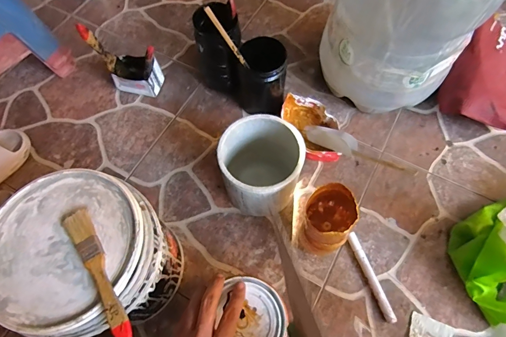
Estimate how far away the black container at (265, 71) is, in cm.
59.0
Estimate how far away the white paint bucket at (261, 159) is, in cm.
51.8
